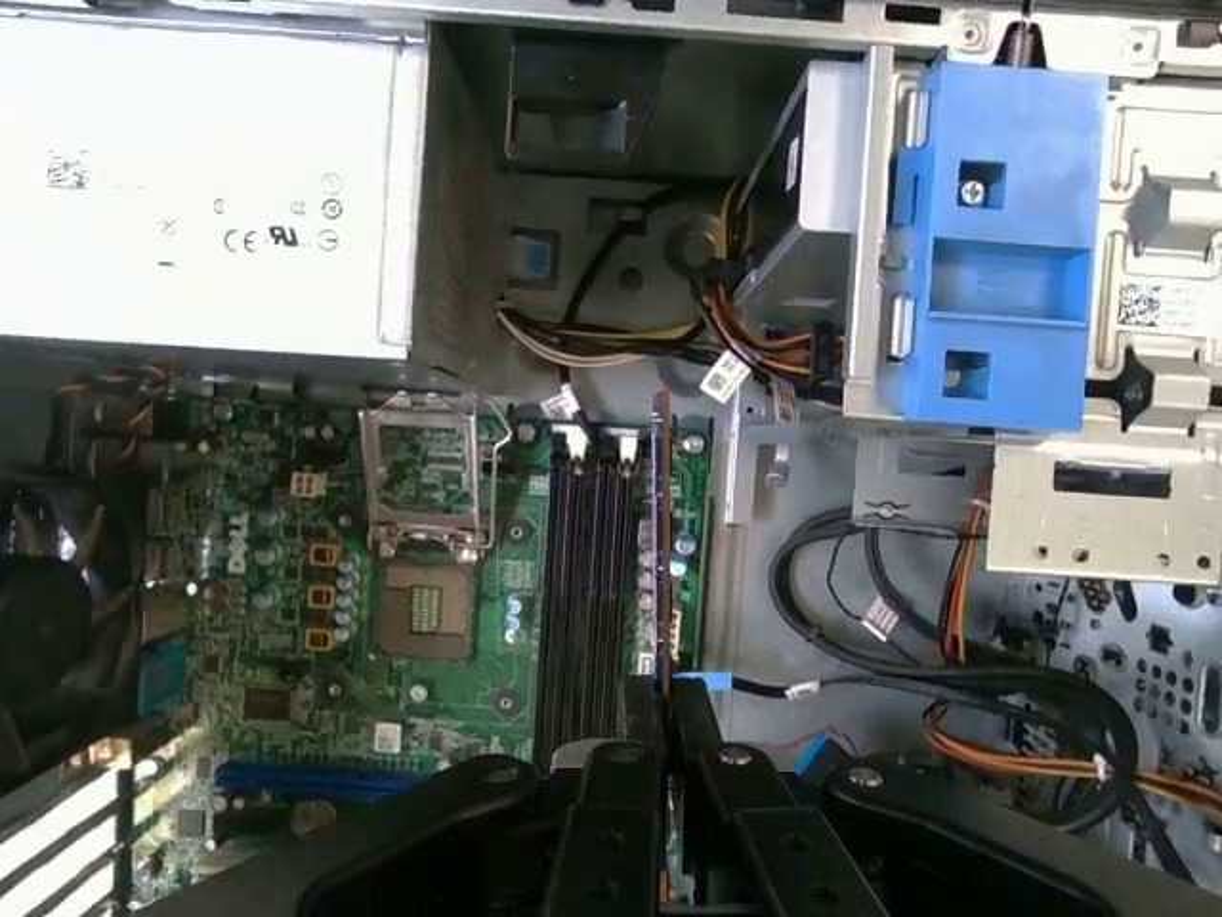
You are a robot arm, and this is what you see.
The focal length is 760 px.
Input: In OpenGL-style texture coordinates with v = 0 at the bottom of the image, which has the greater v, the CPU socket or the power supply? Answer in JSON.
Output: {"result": "the power supply"}
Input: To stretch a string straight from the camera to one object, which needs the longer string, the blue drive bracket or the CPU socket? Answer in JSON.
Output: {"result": "the CPU socket"}
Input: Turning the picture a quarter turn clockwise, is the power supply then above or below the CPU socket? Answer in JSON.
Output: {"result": "above"}
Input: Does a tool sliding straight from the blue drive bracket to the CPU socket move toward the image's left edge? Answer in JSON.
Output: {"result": "yes"}
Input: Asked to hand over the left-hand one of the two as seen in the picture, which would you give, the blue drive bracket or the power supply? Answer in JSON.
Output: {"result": "the power supply"}
